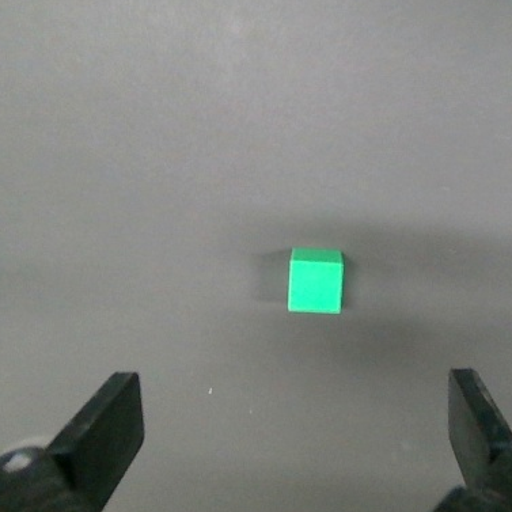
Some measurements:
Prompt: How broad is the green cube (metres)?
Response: 0.034 m

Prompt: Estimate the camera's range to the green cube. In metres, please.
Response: 0.348 m

